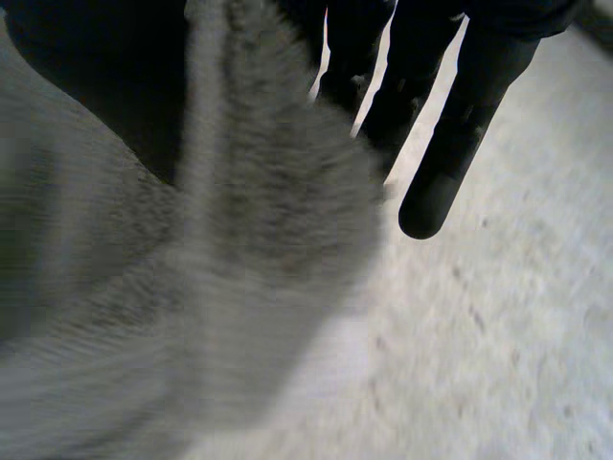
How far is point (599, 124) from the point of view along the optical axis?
2.963 feet

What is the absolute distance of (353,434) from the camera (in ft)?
1.54

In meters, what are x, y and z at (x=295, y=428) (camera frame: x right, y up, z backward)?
(-0.009, -0.243, -0.452)

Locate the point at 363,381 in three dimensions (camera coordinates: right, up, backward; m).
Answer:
(0.080, -0.206, -0.500)

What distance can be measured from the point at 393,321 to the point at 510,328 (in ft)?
0.67

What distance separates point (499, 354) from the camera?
567mm

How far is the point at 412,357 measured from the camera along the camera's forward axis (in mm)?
530

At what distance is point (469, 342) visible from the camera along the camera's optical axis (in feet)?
1.84

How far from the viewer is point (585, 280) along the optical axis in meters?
0.67

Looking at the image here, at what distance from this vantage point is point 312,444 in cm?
44.9

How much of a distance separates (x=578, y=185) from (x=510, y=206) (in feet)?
0.67

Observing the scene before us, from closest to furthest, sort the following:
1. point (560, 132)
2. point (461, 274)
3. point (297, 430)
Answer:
point (297, 430)
point (461, 274)
point (560, 132)

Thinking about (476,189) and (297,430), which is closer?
(297,430)

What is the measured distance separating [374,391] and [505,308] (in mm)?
268

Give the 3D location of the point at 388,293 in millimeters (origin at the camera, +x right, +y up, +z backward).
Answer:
(128, -100, -567)

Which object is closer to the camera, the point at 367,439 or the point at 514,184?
the point at 367,439

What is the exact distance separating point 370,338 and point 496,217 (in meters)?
0.35

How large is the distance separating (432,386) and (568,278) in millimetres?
350

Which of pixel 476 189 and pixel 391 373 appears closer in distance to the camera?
pixel 391 373

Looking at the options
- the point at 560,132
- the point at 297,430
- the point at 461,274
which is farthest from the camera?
the point at 560,132

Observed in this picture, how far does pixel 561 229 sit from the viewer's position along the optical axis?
71.2 cm

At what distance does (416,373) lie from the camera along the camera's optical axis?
522 mm

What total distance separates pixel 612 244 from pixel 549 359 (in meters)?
0.31
